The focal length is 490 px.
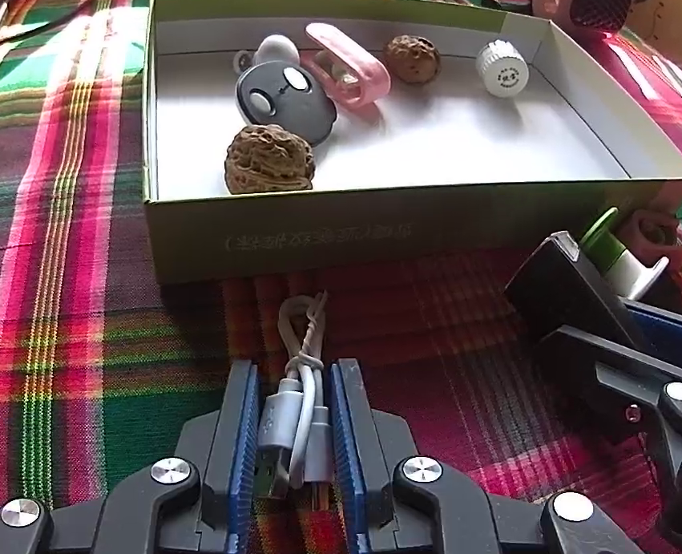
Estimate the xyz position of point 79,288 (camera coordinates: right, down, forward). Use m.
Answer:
(-0.081, 0.004, 0.139)

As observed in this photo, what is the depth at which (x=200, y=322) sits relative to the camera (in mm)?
141

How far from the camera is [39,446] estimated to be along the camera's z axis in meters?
0.108

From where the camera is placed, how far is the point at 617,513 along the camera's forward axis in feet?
0.411

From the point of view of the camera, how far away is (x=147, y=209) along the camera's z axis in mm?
117

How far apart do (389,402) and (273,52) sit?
151 mm

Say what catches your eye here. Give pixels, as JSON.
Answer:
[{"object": "white cable", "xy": [296, 410]}]

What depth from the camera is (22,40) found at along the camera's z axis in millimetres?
222

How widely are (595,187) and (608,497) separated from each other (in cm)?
10.8

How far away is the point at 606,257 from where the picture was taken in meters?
0.159

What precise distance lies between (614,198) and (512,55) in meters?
0.105

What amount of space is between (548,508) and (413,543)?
0.023m

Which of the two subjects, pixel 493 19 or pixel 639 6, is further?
pixel 639 6

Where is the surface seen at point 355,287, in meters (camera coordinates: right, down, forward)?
(0.005, 0.003, 0.159)

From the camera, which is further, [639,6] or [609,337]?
[639,6]

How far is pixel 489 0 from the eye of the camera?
1.188ft

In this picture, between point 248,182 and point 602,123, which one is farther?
point 602,123

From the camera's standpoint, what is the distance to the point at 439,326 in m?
0.156
